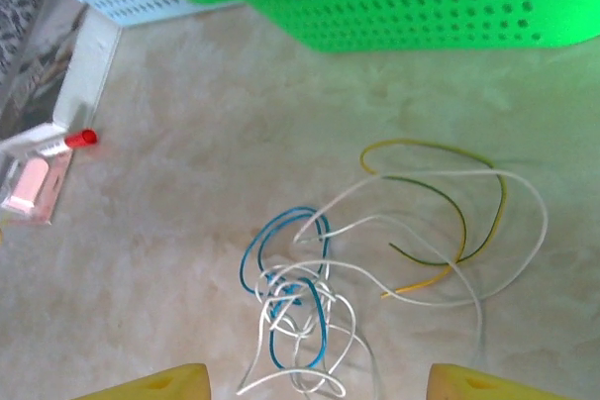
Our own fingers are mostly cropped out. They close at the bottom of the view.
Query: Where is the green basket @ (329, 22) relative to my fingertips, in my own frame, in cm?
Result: 0.7 centimetres right, 8.6 centimetres up and 17.0 centimetres forward
